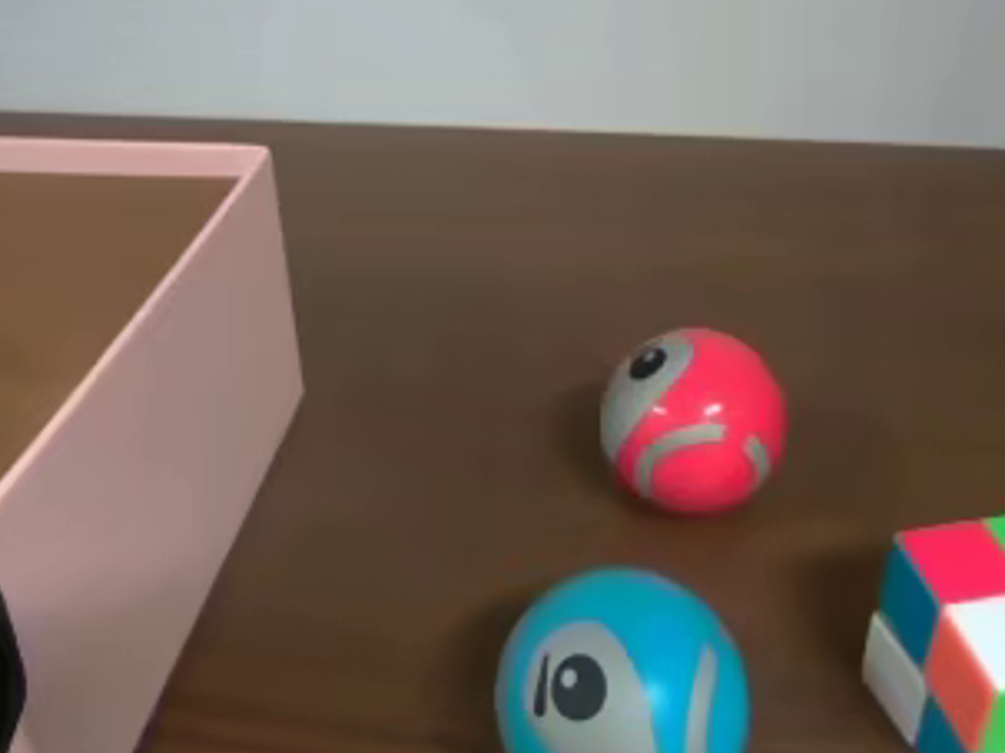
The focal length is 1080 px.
- Is it false or true that the colour cube located at x=996, y=655 lies on the side of the blue ball located at x=621, y=698 opposite the left?
- true
- If this photo were mirrored by mistake, on which side of the colour cube located at x=996, y=655 would the blue ball located at x=621, y=698 appear, right or left?
- right
- Should the camera pan right to bring the red ball located at x=694, y=419 to the centre of the shot?
- yes
